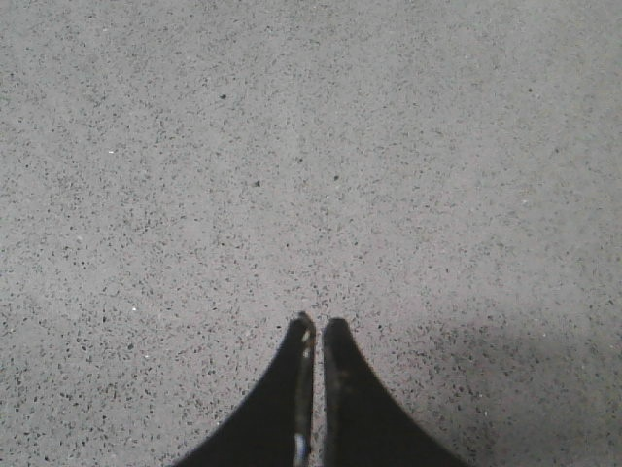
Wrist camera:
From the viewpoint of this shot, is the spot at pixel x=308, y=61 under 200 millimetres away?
nope
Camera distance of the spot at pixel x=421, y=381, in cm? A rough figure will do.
roughly 29 centimetres
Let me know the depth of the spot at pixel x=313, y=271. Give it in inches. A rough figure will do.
roughly 13 inches
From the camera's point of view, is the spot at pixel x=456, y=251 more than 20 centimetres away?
yep
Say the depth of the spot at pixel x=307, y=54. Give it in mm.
roughly 428 millimetres
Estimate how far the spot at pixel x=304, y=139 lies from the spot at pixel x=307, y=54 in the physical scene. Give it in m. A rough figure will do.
roughly 0.09 metres
